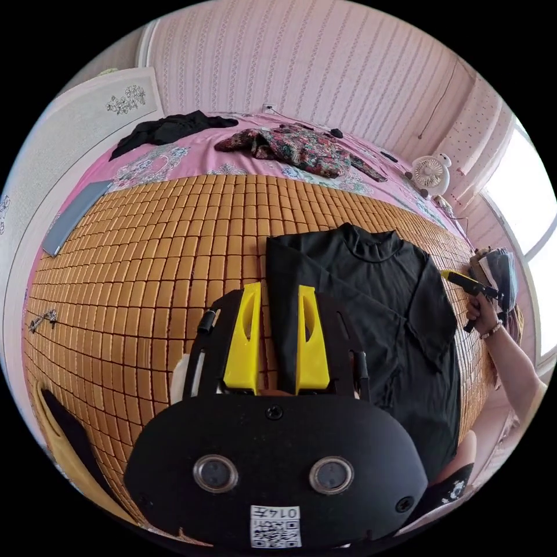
[request] For the log: distance between the spot at pixel (219, 189) and the spot at pixel (327, 361)? I need it in centimeters. Just the number.
[reply] 38.4
[request] Would you say the spot at pixel (327, 361) is behind the spot at pixel (242, 272), depth-wise, from the camera's view? (yes/no)
[reply] no
[request] From the camera, how far is the spot at pixel (141, 350)? I need it in centimeters. Just the number.
[reply] 15.9
[request] Depth order question: does the spot at pixel (256, 270) come after the spot at pixel (219, 189) going away from the camera? (yes/no)
[reply] no
